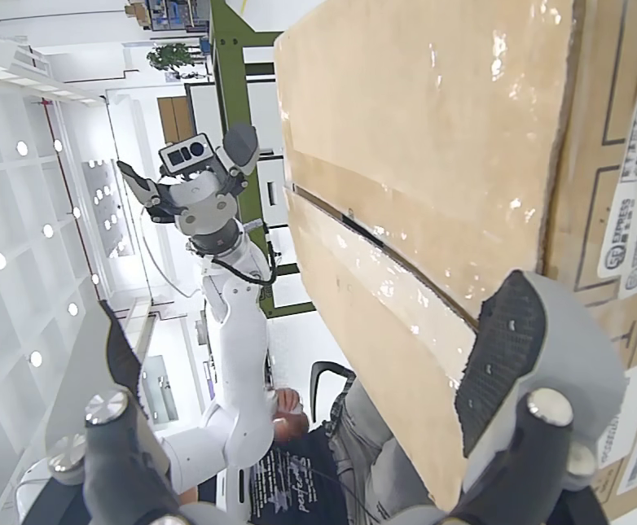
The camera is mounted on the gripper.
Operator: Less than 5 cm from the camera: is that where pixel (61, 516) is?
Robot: nope
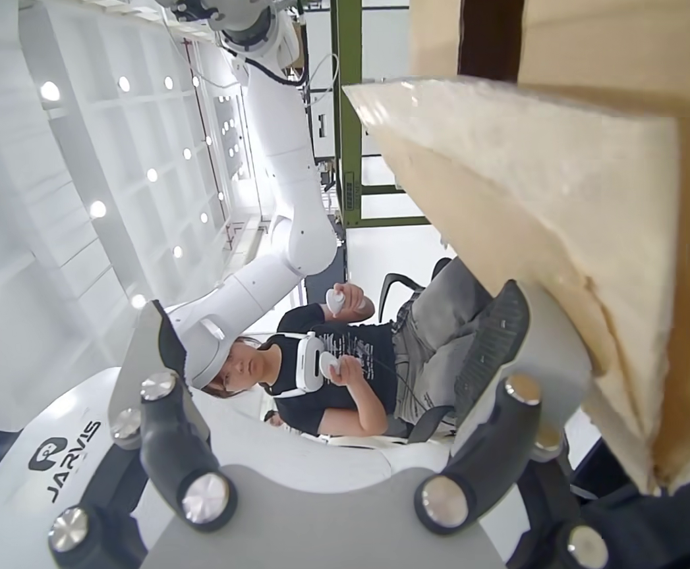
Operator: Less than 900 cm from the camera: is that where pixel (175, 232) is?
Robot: yep
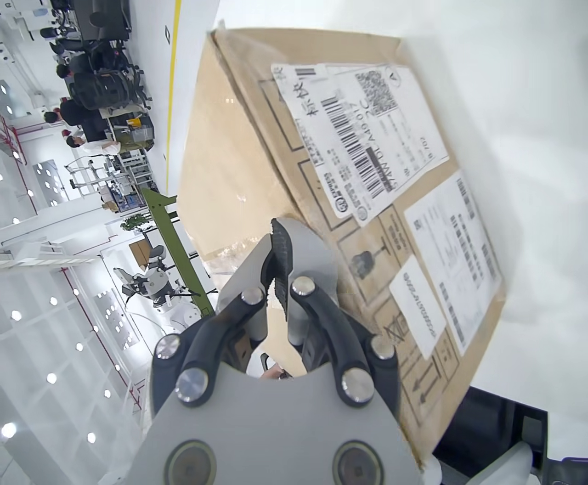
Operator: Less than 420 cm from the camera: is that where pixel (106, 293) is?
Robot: nope
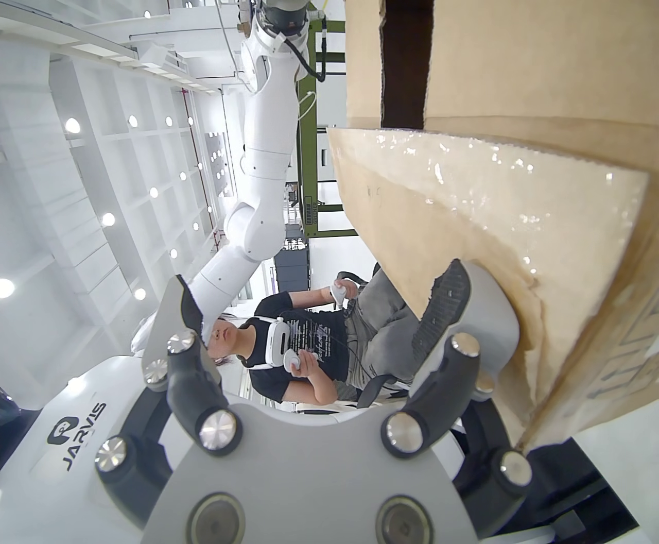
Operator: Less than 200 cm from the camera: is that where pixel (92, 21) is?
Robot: nope
